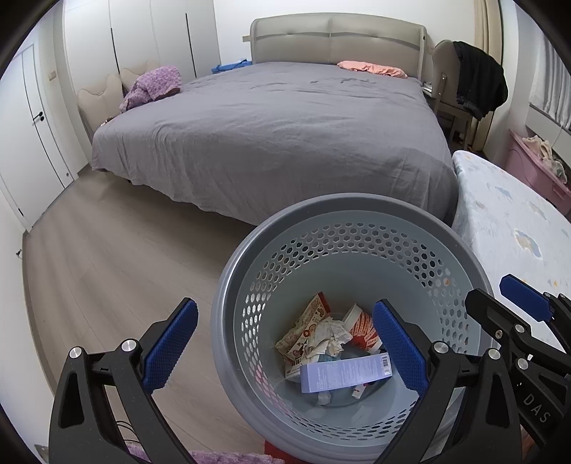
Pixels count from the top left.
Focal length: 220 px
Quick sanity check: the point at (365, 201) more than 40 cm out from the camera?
No.
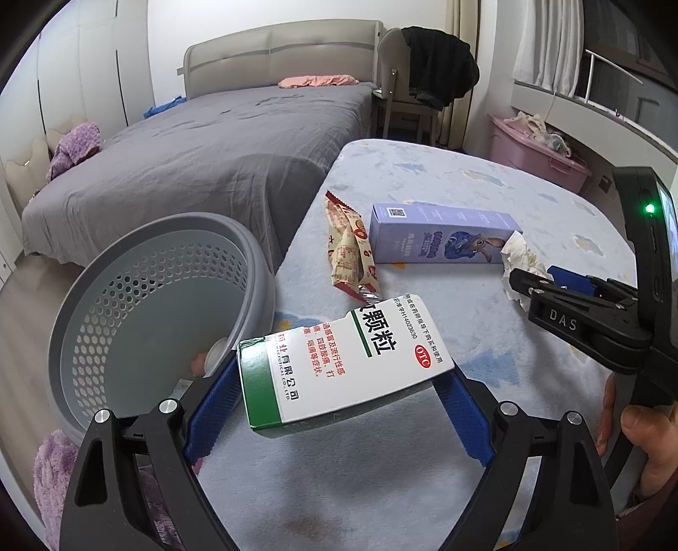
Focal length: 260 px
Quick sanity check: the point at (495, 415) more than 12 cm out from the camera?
No.
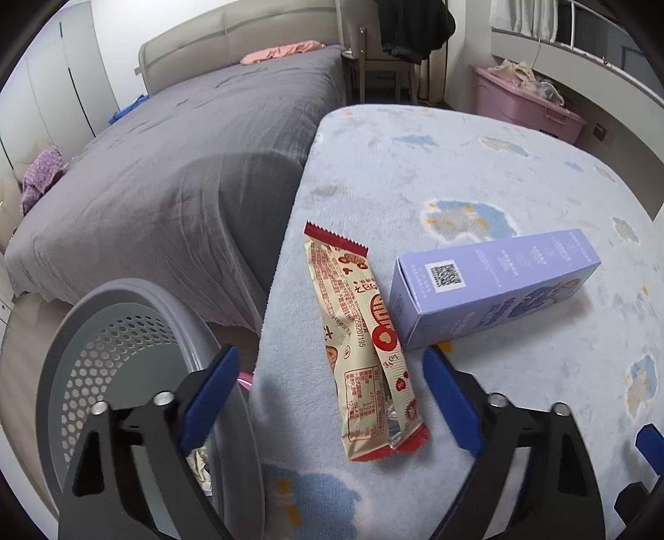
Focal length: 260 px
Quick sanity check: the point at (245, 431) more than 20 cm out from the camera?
No.
